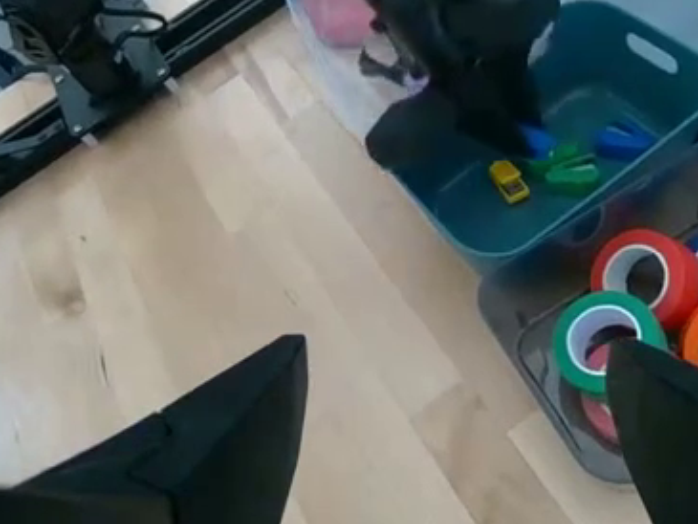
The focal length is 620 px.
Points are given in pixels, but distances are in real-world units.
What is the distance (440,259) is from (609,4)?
22.2 cm

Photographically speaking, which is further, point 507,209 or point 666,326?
point 507,209

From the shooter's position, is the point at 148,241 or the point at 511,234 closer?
the point at 511,234

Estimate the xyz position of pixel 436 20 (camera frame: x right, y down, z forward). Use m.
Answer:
(0.052, -0.142, 0.359)

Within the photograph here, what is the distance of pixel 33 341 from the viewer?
591mm

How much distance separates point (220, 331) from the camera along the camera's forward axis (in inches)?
20.37

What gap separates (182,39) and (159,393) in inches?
16.79

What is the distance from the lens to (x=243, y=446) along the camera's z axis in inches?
3.02

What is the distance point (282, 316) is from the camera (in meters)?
0.503

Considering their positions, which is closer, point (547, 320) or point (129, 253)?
point (547, 320)

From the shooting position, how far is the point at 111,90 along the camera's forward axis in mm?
698

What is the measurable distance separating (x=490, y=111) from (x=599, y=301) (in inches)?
5.57

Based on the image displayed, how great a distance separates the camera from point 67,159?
71.3 cm

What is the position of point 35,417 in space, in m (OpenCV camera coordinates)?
(-0.261, 0.130, 0.545)

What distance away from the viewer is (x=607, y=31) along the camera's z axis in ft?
1.456

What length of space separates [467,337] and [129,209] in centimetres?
37.5

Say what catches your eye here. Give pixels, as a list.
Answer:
- tape rings (647,280)

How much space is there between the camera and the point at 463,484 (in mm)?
387
